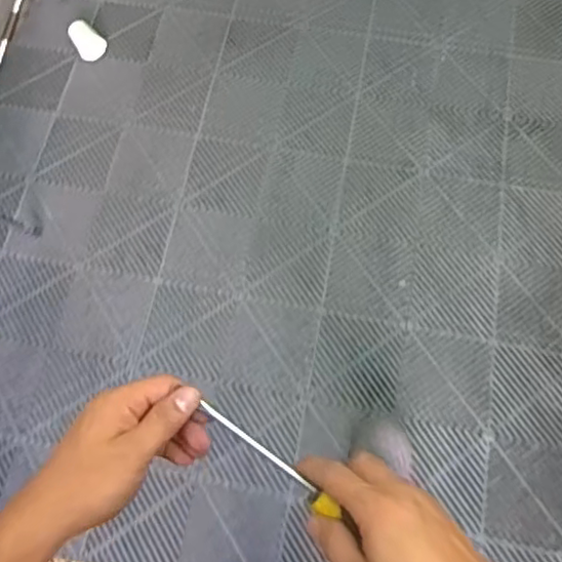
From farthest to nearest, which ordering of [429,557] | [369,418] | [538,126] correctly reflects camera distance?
[538,126]
[369,418]
[429,557]

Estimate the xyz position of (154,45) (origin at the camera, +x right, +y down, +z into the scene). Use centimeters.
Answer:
(-36.3, -67.9, 173.9)

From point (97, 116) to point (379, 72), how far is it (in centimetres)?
78.7

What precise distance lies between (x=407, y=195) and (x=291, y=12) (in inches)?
25.77

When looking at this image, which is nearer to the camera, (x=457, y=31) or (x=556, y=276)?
(x=556, y=276)

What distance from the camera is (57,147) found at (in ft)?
5.48

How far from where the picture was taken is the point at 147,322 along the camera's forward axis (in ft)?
5.06

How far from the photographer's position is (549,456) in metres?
1.43

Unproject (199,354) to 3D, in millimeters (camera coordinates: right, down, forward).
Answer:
(-189, 160, 1525)

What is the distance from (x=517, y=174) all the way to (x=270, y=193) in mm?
637

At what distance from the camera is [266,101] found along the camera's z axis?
66.13 inches

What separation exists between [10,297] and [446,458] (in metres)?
1.09

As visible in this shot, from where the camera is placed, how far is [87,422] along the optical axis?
1.430 ft

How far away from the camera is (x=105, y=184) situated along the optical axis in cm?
164.0

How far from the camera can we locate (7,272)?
160.1 cm

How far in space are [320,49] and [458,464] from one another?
43.74 inches

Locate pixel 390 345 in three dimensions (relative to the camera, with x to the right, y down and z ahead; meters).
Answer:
(0.255, 0.139, 1.511)

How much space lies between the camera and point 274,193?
5.287 feet

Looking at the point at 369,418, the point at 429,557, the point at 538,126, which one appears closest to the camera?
the point at 429,557

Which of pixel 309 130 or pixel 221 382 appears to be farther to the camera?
pixel 309 130

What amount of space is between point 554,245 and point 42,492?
55.37 inches

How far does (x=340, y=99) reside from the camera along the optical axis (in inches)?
65.58

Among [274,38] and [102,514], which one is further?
[274,38]
